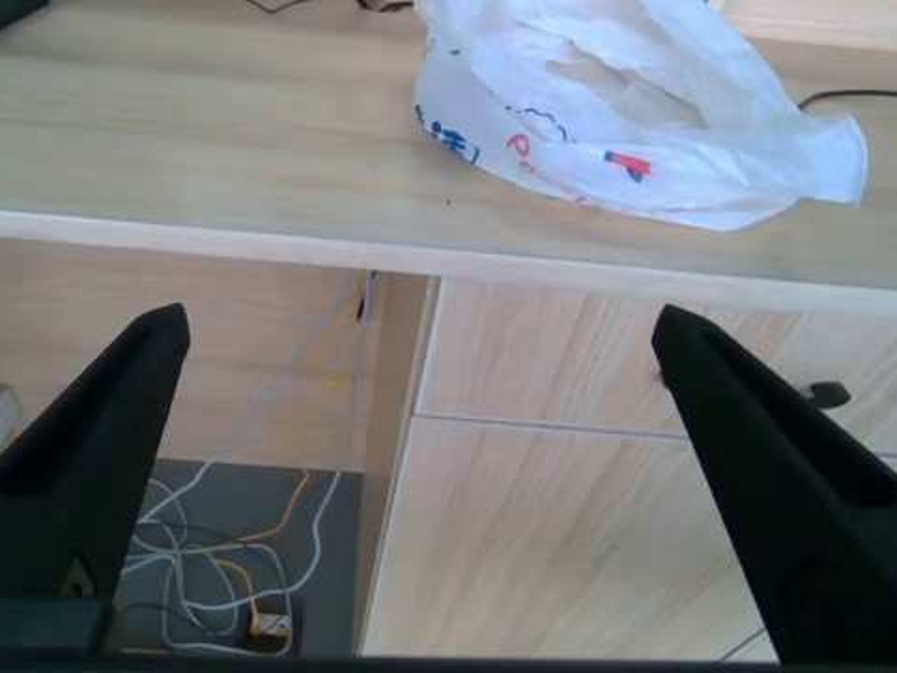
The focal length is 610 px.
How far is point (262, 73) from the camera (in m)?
0.505
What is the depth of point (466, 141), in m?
0.395
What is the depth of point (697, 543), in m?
0.555
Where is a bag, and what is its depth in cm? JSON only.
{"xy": [683, 101], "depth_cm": 45.7}
